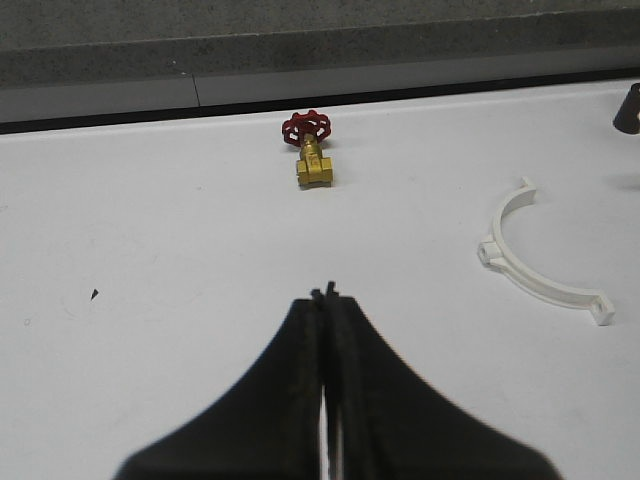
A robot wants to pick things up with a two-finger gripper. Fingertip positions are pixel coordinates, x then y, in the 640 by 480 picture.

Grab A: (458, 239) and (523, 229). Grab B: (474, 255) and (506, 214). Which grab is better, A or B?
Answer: A

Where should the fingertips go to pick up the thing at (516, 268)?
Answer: [[470, 258], [515, 252]]

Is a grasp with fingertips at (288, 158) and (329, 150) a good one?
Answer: Yes

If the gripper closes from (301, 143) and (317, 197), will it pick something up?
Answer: No

